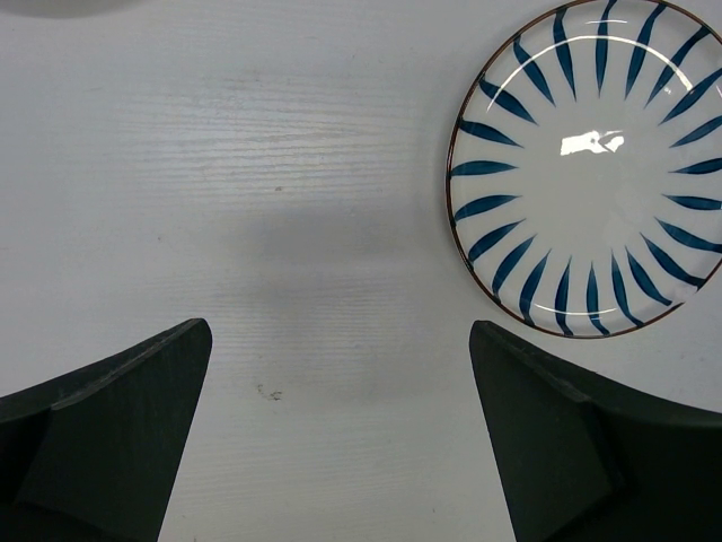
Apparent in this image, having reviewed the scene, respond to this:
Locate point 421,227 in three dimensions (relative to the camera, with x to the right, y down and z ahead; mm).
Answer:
(40, -31, 270)

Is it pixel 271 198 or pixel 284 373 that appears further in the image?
pixel 284 373

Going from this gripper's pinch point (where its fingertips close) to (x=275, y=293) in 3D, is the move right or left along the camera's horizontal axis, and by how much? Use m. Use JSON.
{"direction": "left", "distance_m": 0.043}

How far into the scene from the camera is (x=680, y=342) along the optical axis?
30.6 centimetres

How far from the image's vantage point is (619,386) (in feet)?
0.284

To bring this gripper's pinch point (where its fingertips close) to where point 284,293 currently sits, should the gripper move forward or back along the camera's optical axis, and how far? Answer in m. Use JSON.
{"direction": "forward", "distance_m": 0.118}

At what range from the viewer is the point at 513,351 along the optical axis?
0.111 meters

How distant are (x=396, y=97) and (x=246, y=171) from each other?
96 mm

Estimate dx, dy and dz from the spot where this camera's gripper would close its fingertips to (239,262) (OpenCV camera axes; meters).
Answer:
(-0.064, -0.026, 0.112)

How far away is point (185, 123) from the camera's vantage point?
24.4cm

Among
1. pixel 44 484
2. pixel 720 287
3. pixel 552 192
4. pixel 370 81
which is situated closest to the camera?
pixel 44 484

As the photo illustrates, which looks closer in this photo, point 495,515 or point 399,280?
point 399,280

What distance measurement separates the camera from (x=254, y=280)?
26.4 cm

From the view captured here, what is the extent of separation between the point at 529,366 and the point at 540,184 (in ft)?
0.665

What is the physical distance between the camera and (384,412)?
290mm

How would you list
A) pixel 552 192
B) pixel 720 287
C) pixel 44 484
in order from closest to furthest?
1. pixel 44 484
2. pixel 552 192
3. pixel 720 287

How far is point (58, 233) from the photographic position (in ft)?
0.809

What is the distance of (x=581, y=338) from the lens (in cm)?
29.3

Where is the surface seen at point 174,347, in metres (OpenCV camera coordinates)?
(-0.050, 0.019, 0.120)

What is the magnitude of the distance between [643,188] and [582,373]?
24.0 cm

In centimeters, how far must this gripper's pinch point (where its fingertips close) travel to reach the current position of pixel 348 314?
12.6

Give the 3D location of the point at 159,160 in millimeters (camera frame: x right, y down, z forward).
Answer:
(-111, -66, 246)

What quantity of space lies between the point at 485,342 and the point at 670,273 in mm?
232

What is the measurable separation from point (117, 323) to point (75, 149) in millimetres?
100

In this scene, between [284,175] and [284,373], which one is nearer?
[284,175]

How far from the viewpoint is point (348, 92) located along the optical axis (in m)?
0.251

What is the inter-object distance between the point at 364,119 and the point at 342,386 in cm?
16.5
